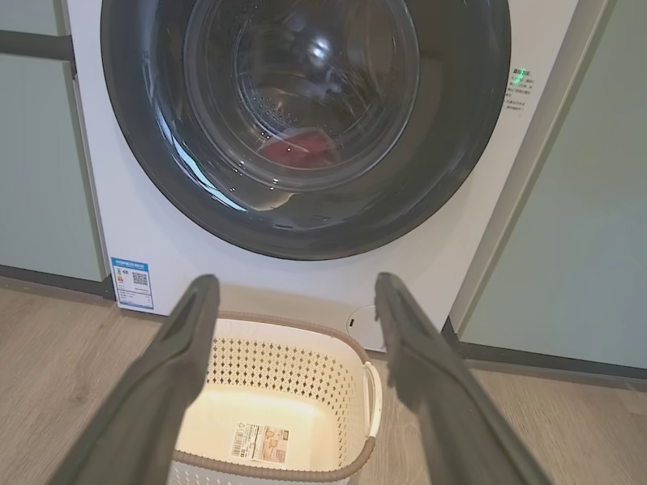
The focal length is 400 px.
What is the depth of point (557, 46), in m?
0.457
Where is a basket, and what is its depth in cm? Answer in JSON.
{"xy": [280, 425], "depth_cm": 63.3}
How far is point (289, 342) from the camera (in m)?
0.638
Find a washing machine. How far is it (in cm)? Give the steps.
Pixel: (309, 89)
Endpoints: (88, 153), (516, 153)
Apparent span = 516 - 88 = 428 px
Real span ≈ 61.7 cm
Distance = focal length * real span / apparent span = 400 * 61.7 / 428 = 57.7 cm
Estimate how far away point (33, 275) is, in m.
0.780
